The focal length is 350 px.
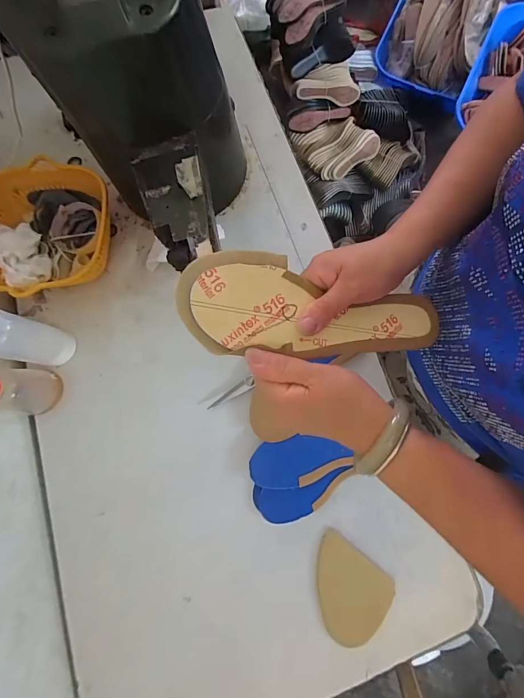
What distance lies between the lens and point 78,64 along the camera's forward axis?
0.347 metres

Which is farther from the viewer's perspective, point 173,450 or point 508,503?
point 173,450

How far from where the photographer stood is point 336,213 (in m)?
1.245

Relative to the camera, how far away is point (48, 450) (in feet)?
1.990

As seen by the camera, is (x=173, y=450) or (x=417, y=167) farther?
(x=417, y=167)

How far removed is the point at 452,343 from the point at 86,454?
54.1 centimetres

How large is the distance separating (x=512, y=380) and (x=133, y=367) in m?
0.526

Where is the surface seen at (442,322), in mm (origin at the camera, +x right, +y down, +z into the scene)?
(174, -28, 318)

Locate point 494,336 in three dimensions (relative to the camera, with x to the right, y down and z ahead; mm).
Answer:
(169, -11, 236)

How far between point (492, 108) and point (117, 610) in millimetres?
749

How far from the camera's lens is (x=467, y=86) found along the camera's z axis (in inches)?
37.44

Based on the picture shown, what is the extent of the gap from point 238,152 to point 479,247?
483 millimetres

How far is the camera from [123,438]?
593mm

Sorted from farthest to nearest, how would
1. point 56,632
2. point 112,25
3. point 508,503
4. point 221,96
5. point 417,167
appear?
point 417,167 > point 56,632 > point 221,96 > point 112,25 > point 508,503

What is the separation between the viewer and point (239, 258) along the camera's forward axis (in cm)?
28.1

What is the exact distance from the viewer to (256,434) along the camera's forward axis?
1.803 feet

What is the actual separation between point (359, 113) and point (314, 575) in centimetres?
136.3

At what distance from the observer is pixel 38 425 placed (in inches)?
24.01

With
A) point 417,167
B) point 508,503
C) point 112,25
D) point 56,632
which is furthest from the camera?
point 417,167

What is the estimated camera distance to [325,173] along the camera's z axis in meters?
1.173

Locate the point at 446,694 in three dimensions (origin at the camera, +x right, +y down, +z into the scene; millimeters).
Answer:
(603, 1077, 1235)

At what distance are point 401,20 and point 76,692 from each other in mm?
2171

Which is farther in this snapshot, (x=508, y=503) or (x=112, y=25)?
(x=112, y=25)
